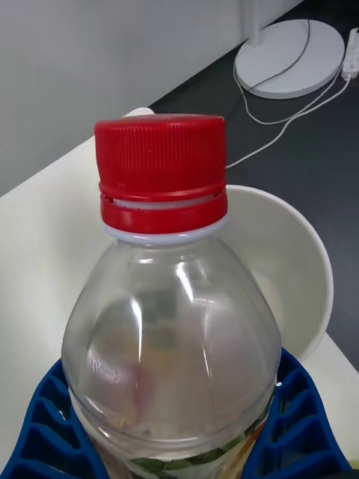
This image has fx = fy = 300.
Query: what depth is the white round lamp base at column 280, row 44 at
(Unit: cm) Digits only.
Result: 167.2
